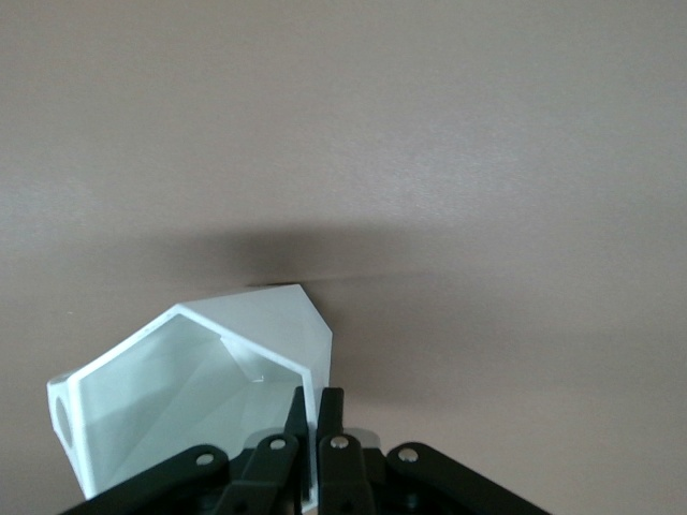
Prompt: distance from camera to the spot at pixel (412, 164) in mm?
Response: 219

Prompt: At what distance from the camera does the point at (199, 398) appear in mm?
Response: 189

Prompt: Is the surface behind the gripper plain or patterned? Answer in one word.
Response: Plain

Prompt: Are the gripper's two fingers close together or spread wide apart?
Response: Close together

Prompt: Say how far the point at (199, 398) is from the spot at pixel (638, 115). Give it in mm.
Response: 255

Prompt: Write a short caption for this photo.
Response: Black gripper at a white angular object

Prompt: Depth reading at the spot at pixel (660, 330) in mm?
Response: 221

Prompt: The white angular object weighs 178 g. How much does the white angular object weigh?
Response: The white angular object weighs 178 g.

